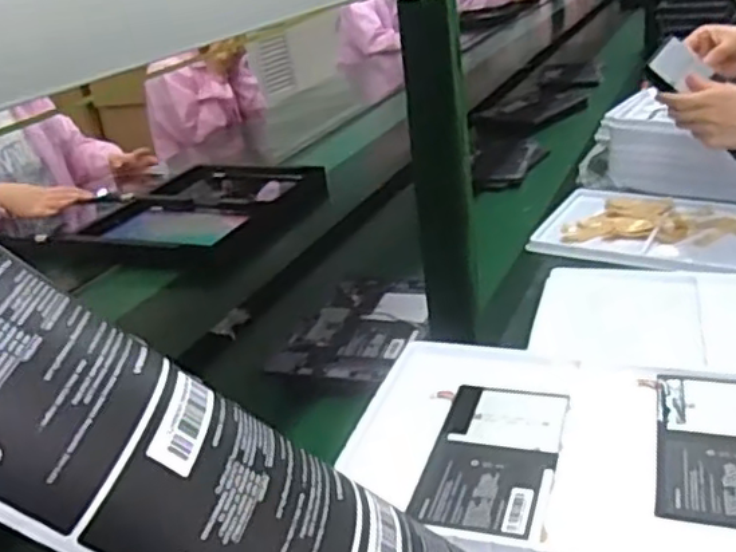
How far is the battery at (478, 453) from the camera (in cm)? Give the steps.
Endpoints: (503, 388), (472, 532)
Physical span ≈ 10.7 cm
Span in pixels = √((503 - 472)² + (532 - 388)²) = 147 px
Focal length ≈ 790 px
Depth = focal length · physical span / span in pixels = 790 · 10.7 / 147 = 57.5 cm
